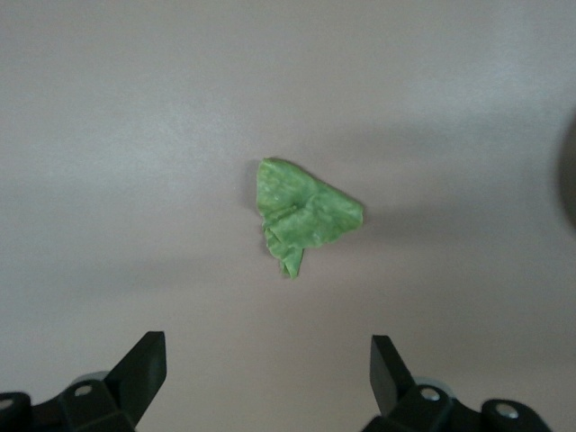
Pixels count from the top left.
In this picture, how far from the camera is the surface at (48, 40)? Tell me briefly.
It's roughly 33 cm from the lens.
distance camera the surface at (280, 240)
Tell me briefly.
35 cm or so.
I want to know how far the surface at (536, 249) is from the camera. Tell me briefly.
Maybe 37 cm.
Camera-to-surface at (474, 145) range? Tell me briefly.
Maybe 35 cm.
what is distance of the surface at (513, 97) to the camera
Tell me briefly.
About 34 cm from the camera.
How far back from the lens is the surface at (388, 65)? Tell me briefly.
Roughly 33 cm from the viewpoint.
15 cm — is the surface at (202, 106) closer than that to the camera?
nope
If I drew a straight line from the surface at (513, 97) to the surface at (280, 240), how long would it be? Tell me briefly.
Looks like 27 cm.
